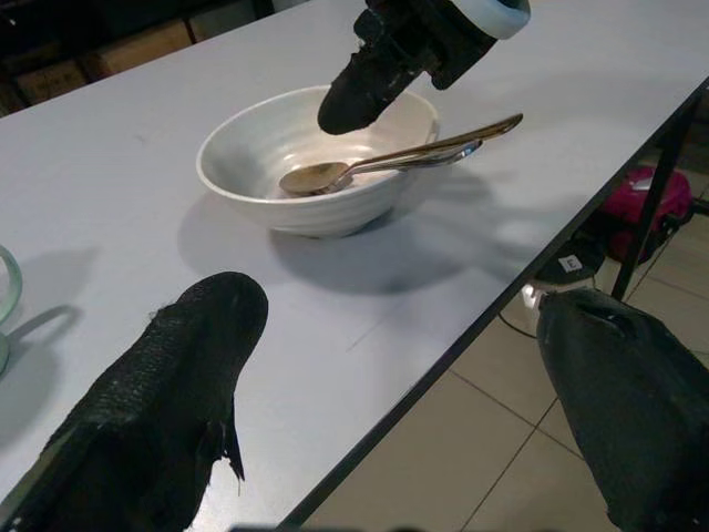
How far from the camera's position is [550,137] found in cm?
35.3

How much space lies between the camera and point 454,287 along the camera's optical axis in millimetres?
260

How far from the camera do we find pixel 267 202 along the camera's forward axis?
0.240 meters

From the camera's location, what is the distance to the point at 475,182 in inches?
12.84

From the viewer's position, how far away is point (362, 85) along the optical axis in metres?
0.218

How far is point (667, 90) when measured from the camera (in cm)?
38.2

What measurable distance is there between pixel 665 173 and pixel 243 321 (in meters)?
0.863

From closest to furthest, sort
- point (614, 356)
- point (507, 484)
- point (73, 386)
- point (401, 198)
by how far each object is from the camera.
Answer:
1. point (614, 356)
2. point (73, 386)
3. point (401, 198)
4. point (507, 484)

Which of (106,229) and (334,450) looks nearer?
(334,450)

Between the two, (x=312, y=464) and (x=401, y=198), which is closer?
(x=312, y=464)

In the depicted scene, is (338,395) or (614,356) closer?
(614,356)

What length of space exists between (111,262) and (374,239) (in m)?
0.189

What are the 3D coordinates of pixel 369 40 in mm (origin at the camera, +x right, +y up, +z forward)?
(5, 100, 199)

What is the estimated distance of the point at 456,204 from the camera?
31.2 centimetres

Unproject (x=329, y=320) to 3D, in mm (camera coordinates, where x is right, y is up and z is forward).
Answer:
(-16, -31, 255)

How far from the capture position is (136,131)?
47.3 centimetres

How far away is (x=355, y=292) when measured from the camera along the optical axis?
267 millimetres

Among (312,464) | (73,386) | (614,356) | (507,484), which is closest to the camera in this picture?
(614,356)

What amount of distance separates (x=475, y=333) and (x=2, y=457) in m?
0.250

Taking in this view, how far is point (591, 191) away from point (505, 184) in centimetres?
5.6

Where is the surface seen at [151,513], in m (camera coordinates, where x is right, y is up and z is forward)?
(-0.029, -0.034, 0.062)

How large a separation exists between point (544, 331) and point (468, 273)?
17.0 centimetres

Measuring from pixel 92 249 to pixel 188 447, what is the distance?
0.320 m
